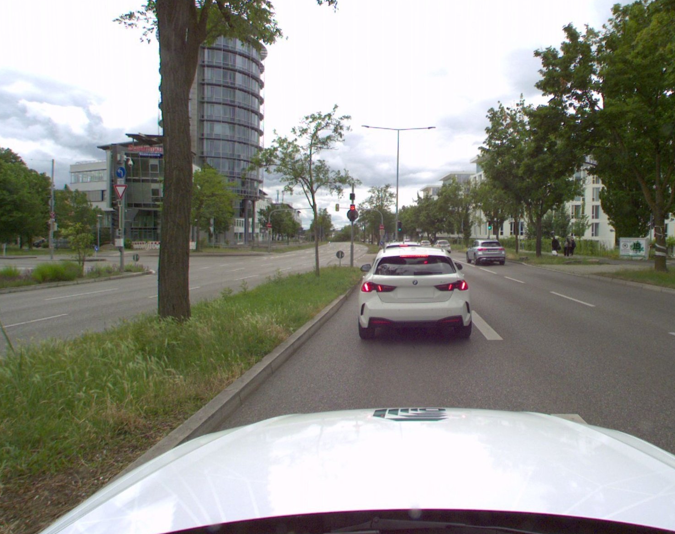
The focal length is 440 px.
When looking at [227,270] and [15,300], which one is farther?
[227,270]

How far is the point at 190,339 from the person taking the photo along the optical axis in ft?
19.6

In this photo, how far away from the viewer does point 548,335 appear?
6.72m

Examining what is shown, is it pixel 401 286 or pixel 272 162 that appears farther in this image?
pixel 272 162

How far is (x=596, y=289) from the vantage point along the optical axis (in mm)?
12461

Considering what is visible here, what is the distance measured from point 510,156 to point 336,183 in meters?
17.8

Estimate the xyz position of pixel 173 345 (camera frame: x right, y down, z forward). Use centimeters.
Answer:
(-190, 90, 570)

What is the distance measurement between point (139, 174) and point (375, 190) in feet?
124

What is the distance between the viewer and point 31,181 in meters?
57.4

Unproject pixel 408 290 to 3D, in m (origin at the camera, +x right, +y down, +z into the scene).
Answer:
(1.11, 0.35, 6.66)

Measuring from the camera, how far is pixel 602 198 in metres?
30.3

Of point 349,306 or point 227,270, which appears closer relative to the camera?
point 349,306

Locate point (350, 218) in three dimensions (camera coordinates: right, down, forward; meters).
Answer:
(0.79, -2.52, 23.03)

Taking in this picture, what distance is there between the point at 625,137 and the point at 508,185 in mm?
13746

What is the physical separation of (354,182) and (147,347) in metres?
11.9

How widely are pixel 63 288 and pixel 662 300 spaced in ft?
66.3

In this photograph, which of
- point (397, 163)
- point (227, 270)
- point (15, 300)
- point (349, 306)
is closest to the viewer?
point (349, 306)

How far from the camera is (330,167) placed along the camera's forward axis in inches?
637

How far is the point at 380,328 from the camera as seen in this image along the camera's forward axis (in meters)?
6.67

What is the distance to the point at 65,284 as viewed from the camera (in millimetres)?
19508

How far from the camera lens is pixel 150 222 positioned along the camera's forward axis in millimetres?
77117

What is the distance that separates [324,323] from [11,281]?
47.1 ft

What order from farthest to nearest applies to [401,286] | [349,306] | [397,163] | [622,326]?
[397,163], [349,306], [622,326], [401,286]
